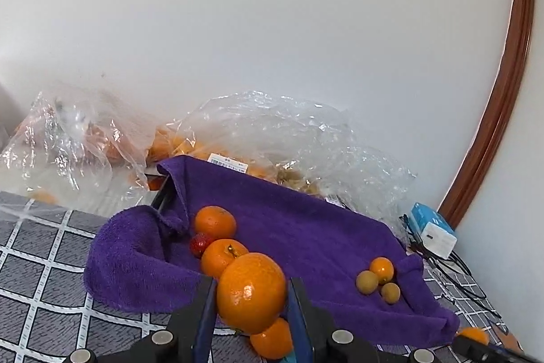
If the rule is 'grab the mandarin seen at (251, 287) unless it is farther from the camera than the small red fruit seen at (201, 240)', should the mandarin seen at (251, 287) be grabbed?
yes
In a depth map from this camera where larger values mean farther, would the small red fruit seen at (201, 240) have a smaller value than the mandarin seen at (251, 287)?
no
